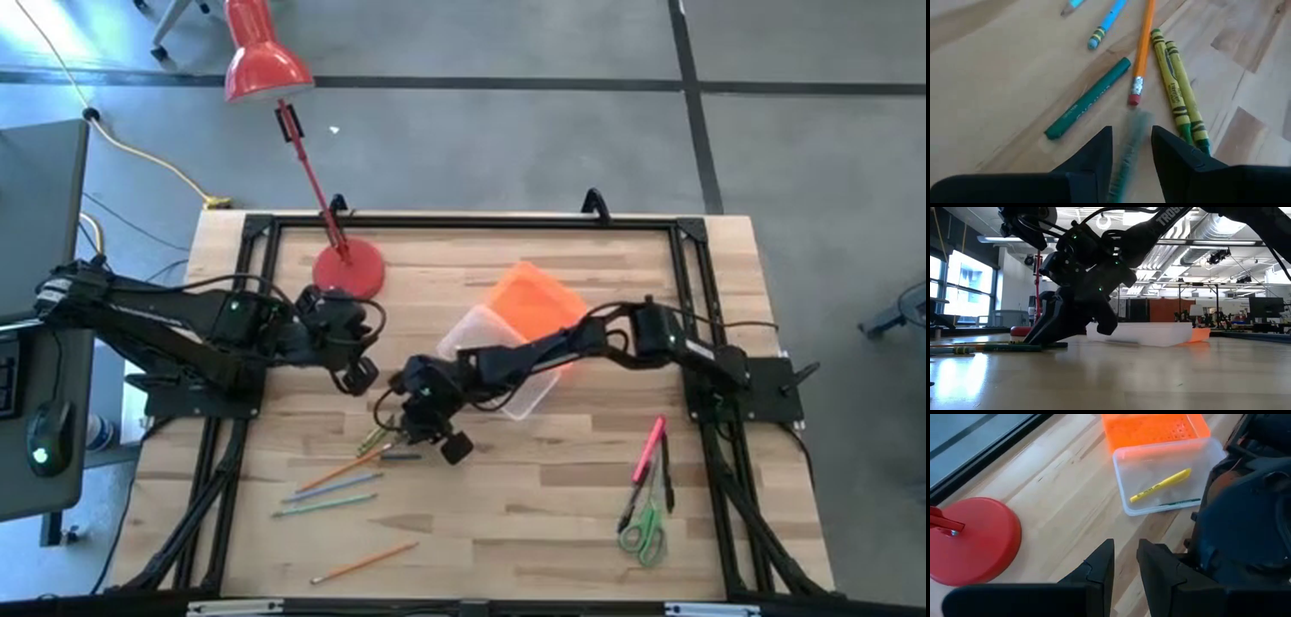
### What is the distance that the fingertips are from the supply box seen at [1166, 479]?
~28.3 cm

